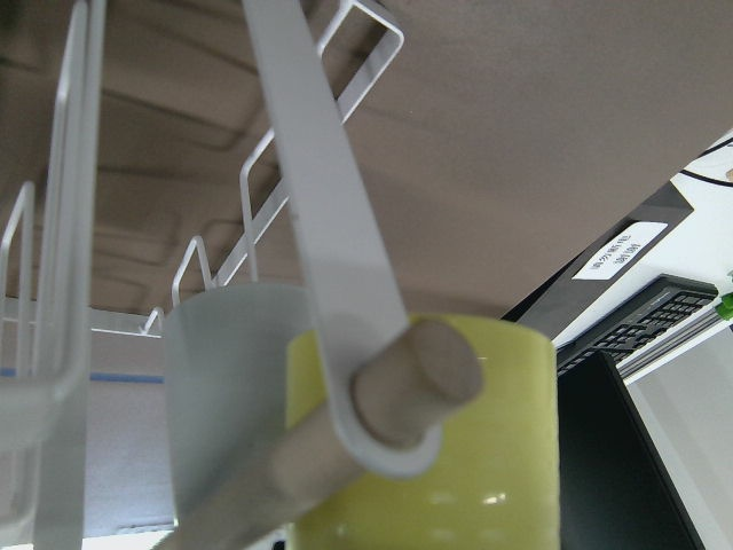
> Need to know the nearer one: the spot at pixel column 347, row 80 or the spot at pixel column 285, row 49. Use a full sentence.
Between the spot at pixel column 285, row 49 and the spot at pixel column 347, row 80, the nearer to the camera turns out to be the spot at pixel column 285, row 49.
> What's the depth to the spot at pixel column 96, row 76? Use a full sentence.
In camera coordinates, the spot at pixel column 96, row 76 has a depth of 12 cm.
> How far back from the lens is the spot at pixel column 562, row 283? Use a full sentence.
From where the picture was taken, the spot at pixel column 562, row 283 is about 50 cm away.
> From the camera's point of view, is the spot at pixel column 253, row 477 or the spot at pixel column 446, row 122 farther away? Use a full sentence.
Between the spot at pixel column 253, row 477 and the spot at pixel column 446, row 122, the one that lies farther from the camera is the spot at pixel column 446, row 122.
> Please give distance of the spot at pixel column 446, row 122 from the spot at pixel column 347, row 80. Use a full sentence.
The estimated distance from the spot at pixel column 347, row 80 to the spot at pixel column 446, row 122 is 6 cm.
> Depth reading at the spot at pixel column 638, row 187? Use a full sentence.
The spot at pixel column 638, row 187 lies at roughly 35 cm from the camera.
